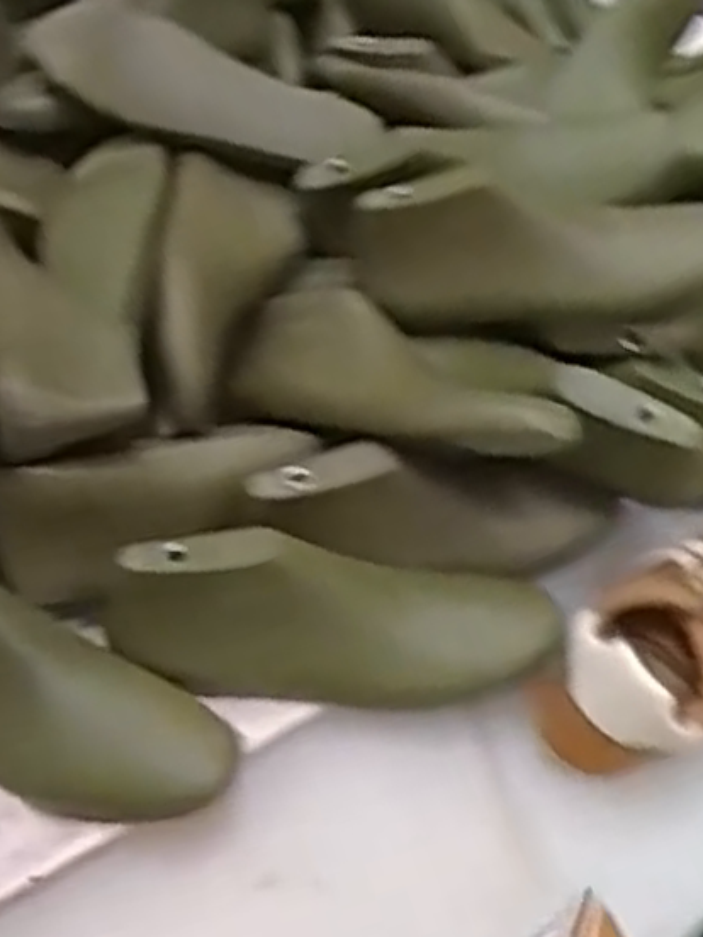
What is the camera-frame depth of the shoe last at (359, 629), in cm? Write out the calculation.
Edge pixels: (105, 602), (561, 632)
True size across the line of sight ≈ 27.3 cm
Apparent size = √((561 − 105)² + (632 − 602)²) = 457 px
Focal length ≈ 1180 px
Distance = focal length × true size ÷ apparent size = 1180 × 27.3 ÷ 457 = 70.5 cm
